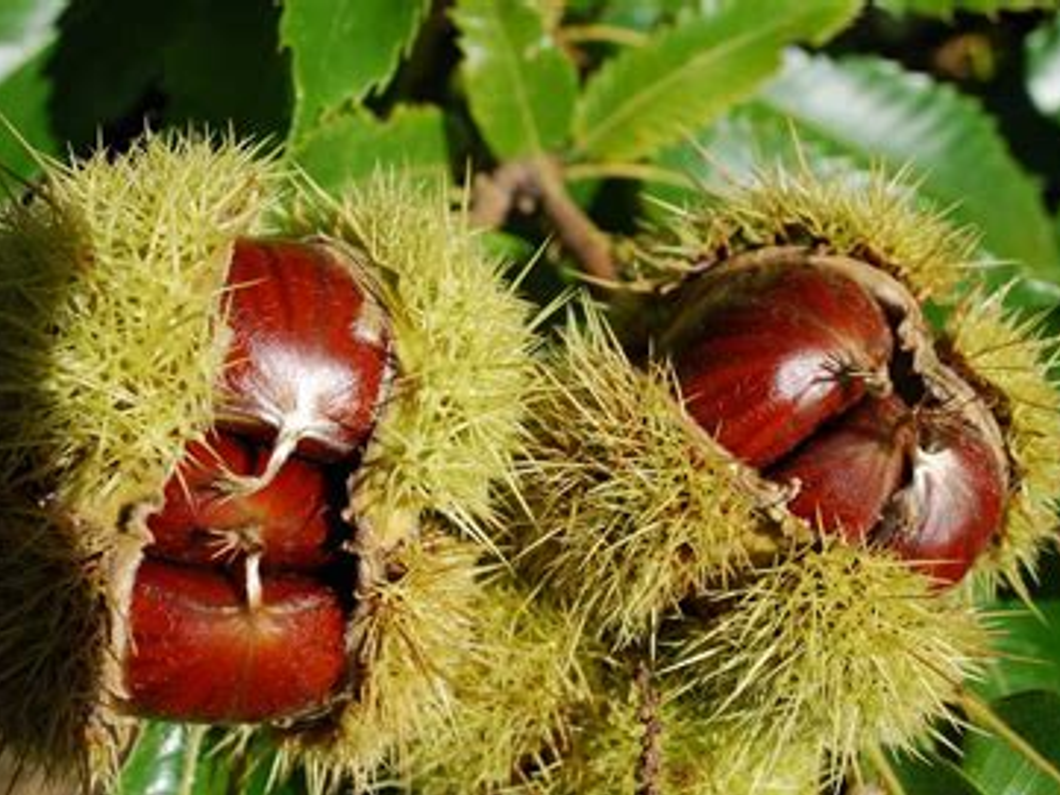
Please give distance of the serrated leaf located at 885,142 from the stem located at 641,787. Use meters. It's about 0.123m.
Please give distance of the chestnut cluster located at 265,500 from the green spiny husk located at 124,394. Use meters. It's about 0.023m.
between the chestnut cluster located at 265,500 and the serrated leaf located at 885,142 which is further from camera That's the serrated leaf.
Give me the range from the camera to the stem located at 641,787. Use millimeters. 298mm.
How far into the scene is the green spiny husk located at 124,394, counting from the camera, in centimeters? That's 26.8cm.
